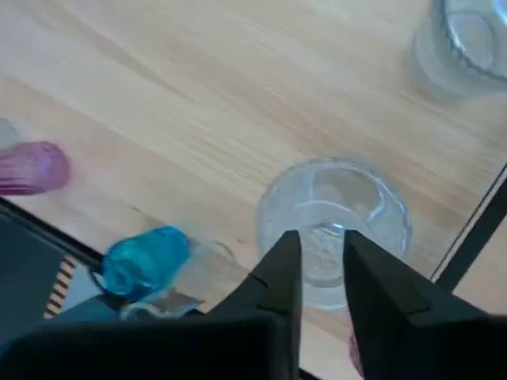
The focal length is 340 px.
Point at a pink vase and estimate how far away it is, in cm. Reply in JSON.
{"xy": [24, 170], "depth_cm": 42.2}
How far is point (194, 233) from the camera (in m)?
0.44
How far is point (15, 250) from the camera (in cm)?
158.4
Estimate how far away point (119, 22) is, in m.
0.24
